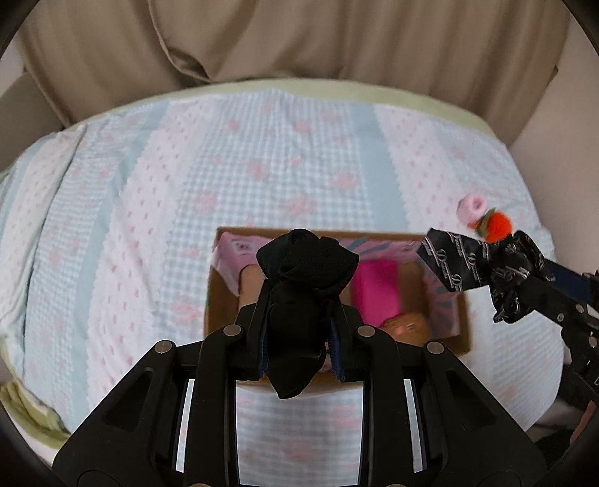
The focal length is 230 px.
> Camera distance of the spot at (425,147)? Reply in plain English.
About 21.1in.
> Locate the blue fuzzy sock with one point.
The camera can't see the blue fuzzy sock from here.
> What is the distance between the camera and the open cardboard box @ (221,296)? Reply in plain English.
About 10.8in.
